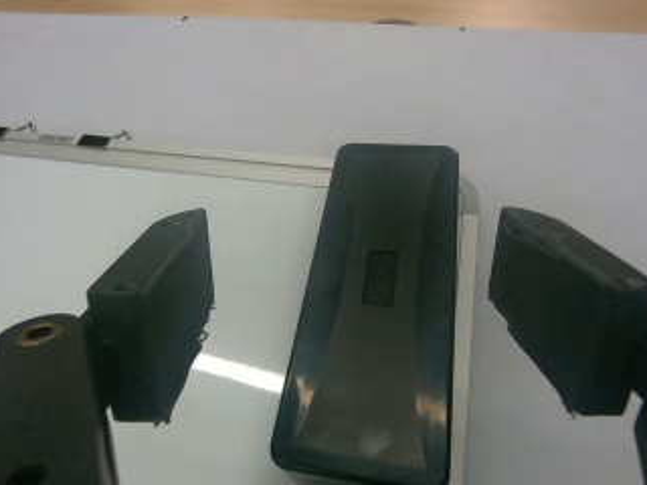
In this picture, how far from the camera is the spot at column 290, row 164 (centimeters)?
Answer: 21.7
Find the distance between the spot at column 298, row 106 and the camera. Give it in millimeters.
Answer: 260
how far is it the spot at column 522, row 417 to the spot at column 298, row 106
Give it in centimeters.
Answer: 19.7
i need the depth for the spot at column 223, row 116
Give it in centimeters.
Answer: 26.2
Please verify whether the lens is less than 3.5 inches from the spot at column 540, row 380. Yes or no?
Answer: no
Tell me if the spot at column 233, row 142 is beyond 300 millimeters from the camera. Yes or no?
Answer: no
